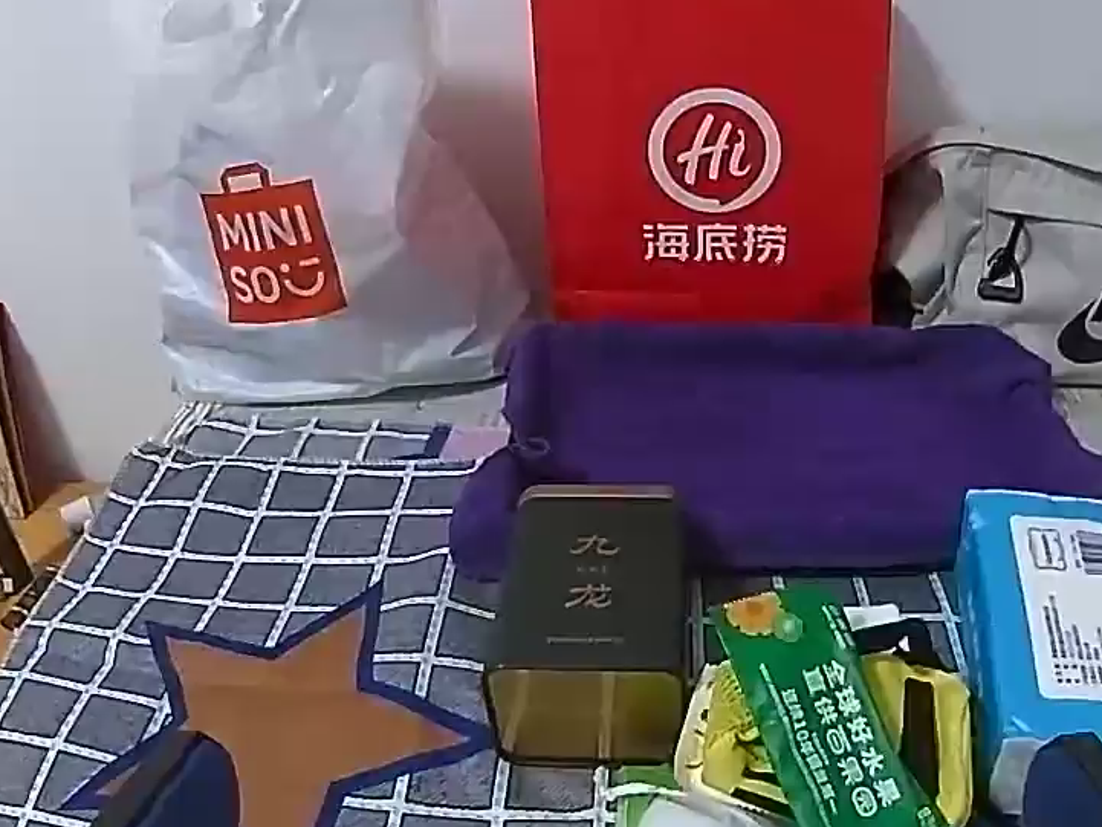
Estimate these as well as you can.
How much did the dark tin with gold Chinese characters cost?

Can't tell from the photo

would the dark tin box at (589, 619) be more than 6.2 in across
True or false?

false

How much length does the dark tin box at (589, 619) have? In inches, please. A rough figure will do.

5 in

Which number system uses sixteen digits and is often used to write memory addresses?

Hexadecimal

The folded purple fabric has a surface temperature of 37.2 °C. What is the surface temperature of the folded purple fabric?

The folded purple fabric is at 37.2 °C.

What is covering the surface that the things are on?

A grey cloth with white checks

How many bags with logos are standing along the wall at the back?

Three

